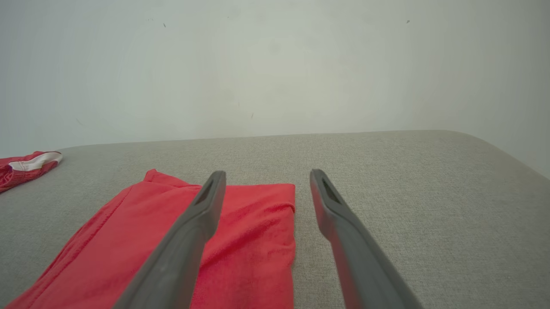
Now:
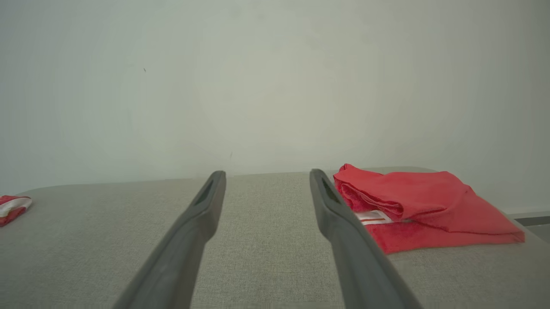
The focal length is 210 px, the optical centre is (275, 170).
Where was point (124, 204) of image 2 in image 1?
[152, 158]
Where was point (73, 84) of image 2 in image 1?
[93, 42]
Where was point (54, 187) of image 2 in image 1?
[82, 145]
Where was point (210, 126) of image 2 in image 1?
[231, 86]
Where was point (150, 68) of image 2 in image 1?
[170, 23]
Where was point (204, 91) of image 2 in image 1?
[226, 47]
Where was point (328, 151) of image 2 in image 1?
[353, 114]
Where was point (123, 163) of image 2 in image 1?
[145, 125]
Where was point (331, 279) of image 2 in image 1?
[365, 224]
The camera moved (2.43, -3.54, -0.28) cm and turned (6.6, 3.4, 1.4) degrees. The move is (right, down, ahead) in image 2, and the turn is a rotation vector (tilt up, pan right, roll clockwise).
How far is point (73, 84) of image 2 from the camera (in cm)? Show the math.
In image 1: (93, 42)
Lens distortion: too large to triangulate
Depth ≈ 54.4 cm
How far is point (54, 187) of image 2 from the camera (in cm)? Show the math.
In image 1: (82, 145)
Lens distortion: too large to triangulate
Depth ≈ 49.3 cm
